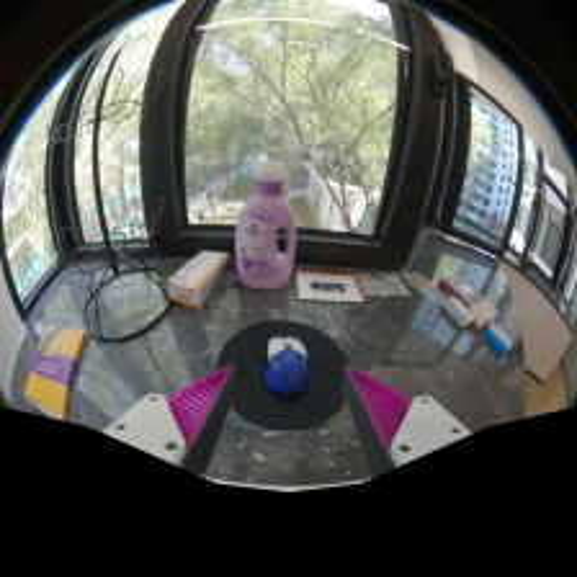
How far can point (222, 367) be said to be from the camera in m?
0.340

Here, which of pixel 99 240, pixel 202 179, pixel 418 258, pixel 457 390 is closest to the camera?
pixel 457 390

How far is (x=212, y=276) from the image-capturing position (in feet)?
1.585

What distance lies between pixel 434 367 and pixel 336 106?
2.046 ft

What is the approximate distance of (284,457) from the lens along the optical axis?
0.758 feet

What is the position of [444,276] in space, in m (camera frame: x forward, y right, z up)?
(0.668, 0.558, 0.039)

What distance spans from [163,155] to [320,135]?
1.246ft

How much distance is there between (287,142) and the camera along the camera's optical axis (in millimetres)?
468

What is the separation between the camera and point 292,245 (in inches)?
18.94

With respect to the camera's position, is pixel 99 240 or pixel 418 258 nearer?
pixel 99 240

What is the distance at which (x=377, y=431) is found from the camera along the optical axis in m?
0.074

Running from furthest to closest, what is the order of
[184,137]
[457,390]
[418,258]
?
[418,258]
[184,137]
[457,390]

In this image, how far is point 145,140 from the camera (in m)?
0.356

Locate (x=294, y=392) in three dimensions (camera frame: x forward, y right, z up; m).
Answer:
(0.302, 0.009, -0.152)

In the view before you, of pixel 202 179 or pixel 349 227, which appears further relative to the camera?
pixel 349 227

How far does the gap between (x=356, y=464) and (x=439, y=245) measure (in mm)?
1062

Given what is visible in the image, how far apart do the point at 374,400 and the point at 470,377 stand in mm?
434

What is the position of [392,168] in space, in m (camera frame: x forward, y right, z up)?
(0.478, 0.268, 0.307)

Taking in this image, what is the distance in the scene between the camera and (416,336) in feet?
1.416

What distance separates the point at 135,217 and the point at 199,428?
0.668 m

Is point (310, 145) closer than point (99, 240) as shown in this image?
Yes

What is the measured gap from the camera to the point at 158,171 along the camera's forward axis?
0.418 meters

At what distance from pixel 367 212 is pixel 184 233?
50.7 centimetres
